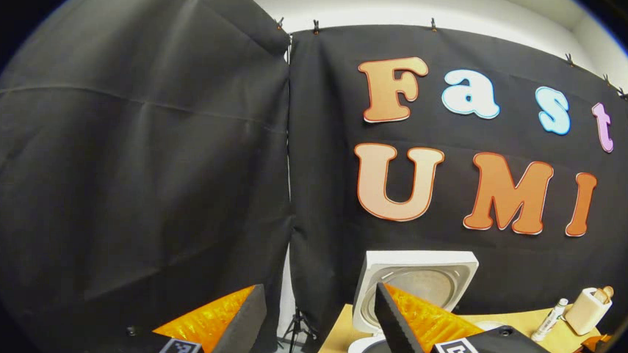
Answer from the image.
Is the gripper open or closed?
Open
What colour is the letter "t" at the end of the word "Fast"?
Pinkish purple
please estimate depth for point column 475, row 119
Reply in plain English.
Roughly 70.9 cm from the viewpoint.
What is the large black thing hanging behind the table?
It is a black cloth backdrop held up with clips.
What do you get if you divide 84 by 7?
Dividing 84 by 7 gives 12.
